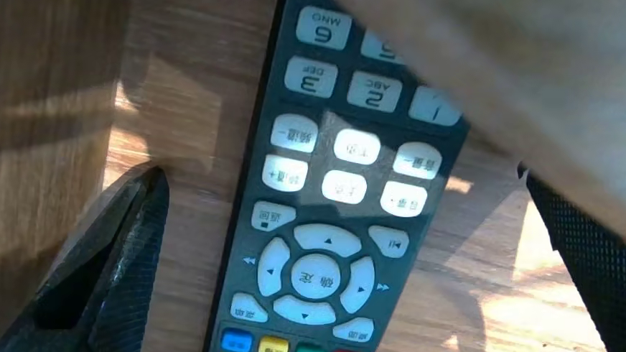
Input: How far away does the spot at pixel x=398, y=244 sit from the point where this was shot?
Output: 12.5 centimeters.
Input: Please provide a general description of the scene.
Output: A dark remote control with pale buttons lies on a wood-grained surface, partly lit by patches of bright light. Black gripper fingers appear at the left and right edges, and a blurry pale object covers the upper right corner.
Input: How far is the remote seen at x=324, y=228 from me, looking through this camera?
Output: 12.3 centimeters.
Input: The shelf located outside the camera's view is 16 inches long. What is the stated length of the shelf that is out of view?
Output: 16 inches
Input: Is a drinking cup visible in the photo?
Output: No, there is no drinking cup visible in the photo.
Input: Tell me the distance from the viewpoint to the spot at pixel x=124, y=168.
Output: 12.8 centimeters.
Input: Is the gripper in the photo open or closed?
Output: It is open.
